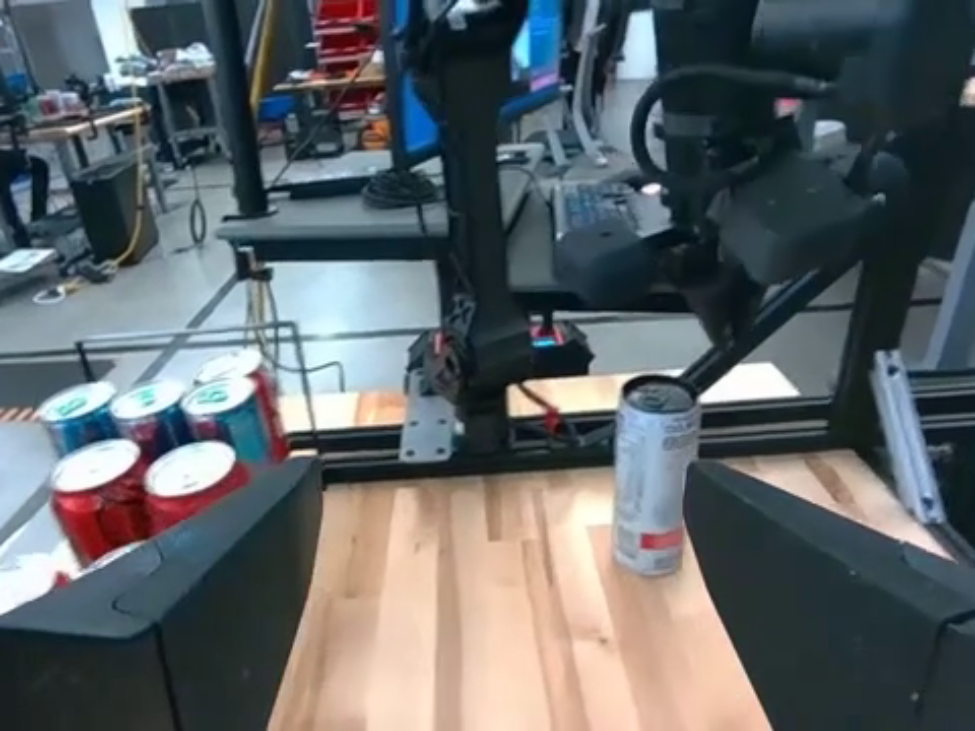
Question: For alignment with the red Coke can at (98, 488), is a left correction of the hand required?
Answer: yes

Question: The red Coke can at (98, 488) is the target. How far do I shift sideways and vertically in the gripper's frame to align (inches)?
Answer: left: 8.9 inches, then down: 6.0 inches

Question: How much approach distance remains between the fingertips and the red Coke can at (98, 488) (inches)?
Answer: 10.3 inches

